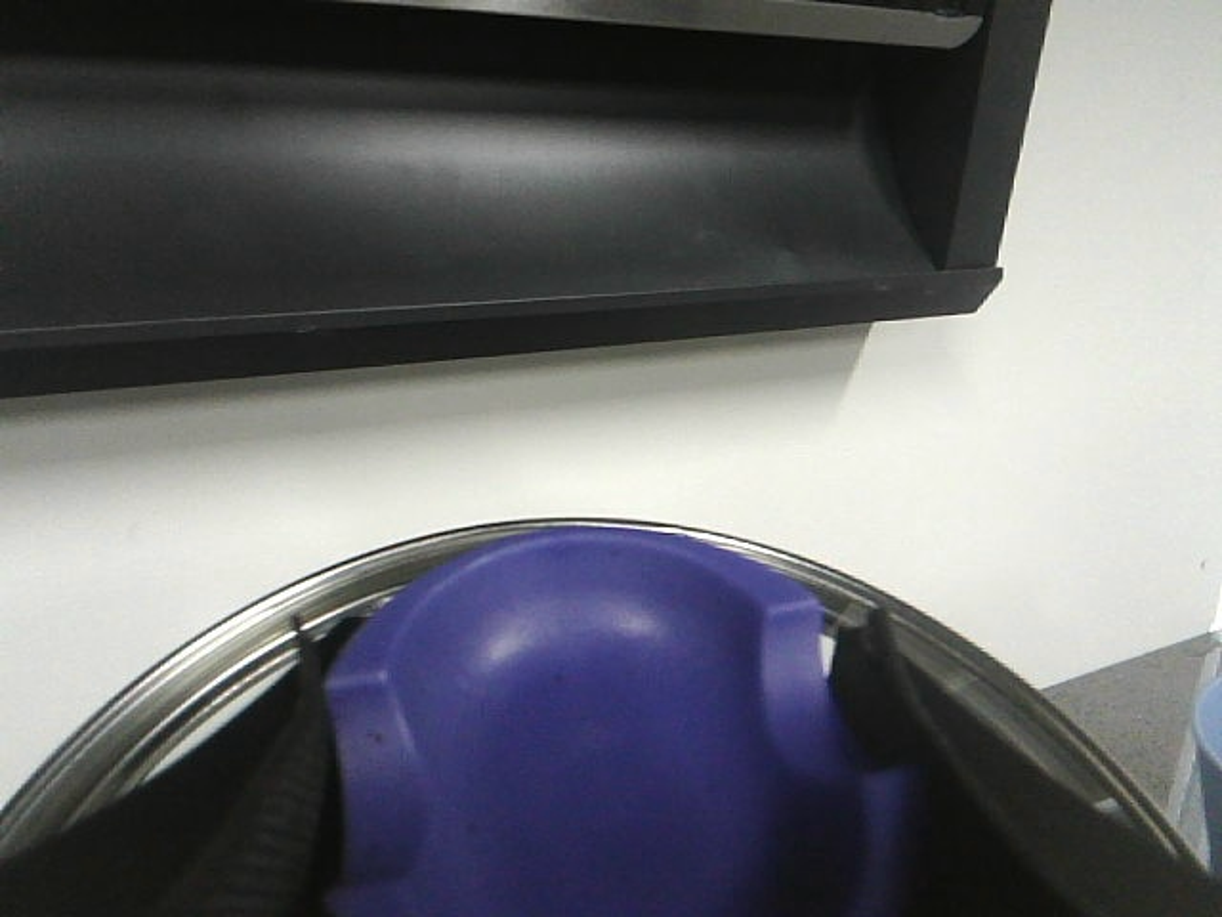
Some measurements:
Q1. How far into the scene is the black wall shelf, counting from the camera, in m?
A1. 0.316 m

